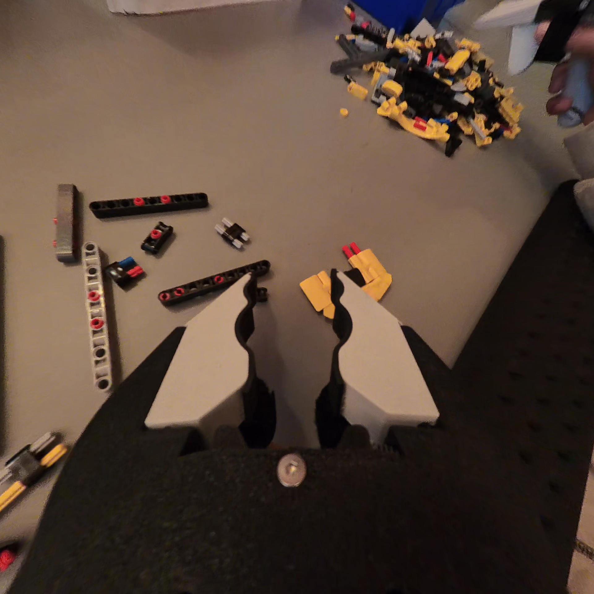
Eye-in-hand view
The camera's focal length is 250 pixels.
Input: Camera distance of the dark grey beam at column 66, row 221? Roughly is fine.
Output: 0.15 meters
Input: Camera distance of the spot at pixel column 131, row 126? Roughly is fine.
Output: 0.20 meters
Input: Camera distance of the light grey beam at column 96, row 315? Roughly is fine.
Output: 0.14 meters
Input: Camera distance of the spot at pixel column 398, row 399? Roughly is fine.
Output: 0.07 meters
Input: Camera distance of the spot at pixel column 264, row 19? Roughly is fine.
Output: 0.31 meters
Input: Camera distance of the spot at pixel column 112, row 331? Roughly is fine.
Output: 0.14 meters
